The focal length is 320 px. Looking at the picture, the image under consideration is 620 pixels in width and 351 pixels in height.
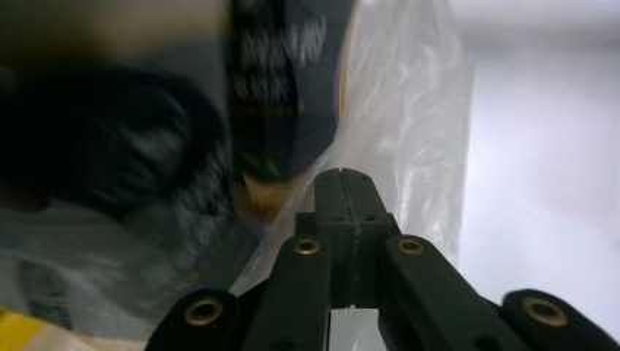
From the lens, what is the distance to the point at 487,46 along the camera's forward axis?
0.233 metres

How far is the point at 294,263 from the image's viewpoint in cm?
6.5

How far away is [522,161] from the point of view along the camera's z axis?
173 millimetres

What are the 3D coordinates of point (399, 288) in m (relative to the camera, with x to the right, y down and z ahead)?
(0.018, 0.023, 0.064)

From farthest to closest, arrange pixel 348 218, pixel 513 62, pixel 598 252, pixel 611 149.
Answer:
1. pixel 513 62
2. pixel 611 149
3. pixel 598 252
4. pixel 348 218

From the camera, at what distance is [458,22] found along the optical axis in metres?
0.247

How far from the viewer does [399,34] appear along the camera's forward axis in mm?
227

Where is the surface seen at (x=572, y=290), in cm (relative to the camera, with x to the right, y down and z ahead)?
(11.2, 4.9, 13.4)

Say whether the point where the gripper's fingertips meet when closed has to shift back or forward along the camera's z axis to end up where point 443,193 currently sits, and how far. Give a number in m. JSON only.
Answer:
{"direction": "forward", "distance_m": 0.063}

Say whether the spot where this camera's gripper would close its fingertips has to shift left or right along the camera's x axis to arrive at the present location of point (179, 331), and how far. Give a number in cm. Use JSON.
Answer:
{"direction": "left", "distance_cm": 3.1}

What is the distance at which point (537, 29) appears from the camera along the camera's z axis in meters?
0.249

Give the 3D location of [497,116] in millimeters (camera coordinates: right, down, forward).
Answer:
(114, -36, 192)

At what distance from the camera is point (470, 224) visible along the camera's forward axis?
0.152 meters

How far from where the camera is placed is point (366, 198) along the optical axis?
0.308 ft

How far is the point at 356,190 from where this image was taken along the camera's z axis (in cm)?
9.9

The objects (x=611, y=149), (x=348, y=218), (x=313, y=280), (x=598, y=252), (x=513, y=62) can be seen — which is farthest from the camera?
(x=513, y=62)

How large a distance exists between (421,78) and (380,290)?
176mm

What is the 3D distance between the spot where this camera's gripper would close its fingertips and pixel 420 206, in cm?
8.1

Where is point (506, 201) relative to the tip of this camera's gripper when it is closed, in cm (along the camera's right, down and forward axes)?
(8.9, 0.5, 4.5)

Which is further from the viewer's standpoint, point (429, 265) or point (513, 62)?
point (513, 62)

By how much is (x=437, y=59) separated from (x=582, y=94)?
9.5 centimetres

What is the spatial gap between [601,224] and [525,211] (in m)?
0.036

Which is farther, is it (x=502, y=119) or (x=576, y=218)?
(x=502, y=119)

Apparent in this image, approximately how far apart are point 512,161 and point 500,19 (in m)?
0.149

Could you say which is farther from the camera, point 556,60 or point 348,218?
point 556,60

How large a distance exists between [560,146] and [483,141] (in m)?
0.045

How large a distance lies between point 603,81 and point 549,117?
6.4 centimetres
